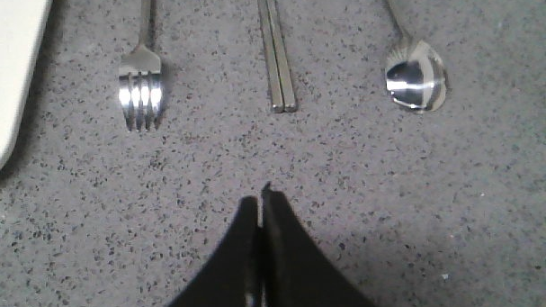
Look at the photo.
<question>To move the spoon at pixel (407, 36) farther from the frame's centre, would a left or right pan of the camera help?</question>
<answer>Left</answer>
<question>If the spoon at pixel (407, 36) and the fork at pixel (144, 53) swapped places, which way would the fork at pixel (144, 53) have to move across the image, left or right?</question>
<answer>Right</answer>
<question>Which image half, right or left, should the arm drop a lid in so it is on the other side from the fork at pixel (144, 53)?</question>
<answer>Right</answer>
